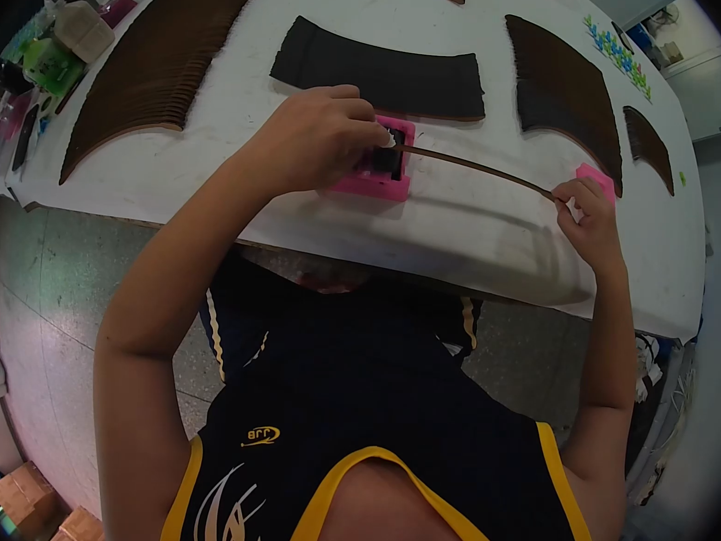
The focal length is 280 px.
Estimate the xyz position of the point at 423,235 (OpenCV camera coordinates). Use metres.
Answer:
(0.077, -0.043, 0.342)

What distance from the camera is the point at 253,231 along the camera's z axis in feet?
1.262

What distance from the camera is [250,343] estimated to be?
46.7cm

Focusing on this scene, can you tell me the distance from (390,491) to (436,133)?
402 mm

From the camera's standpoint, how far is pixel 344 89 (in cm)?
22.8

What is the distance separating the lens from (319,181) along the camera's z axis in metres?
0.241

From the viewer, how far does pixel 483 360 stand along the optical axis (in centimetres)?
110.3

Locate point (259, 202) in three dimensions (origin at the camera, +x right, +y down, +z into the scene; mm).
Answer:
(-90, -61, 238)

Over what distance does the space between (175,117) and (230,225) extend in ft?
0.732

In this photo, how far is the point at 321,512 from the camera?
13.2 cm

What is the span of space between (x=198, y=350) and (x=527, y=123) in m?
1.281

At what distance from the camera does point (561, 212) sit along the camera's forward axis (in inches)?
12.14

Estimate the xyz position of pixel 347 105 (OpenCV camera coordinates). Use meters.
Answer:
(-0.011, -0.143, 0.216)

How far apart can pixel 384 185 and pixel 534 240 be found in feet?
0.794

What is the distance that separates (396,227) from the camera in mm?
337

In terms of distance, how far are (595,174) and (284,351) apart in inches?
25.31

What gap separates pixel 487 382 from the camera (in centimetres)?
109.6

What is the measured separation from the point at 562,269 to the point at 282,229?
1.405ft
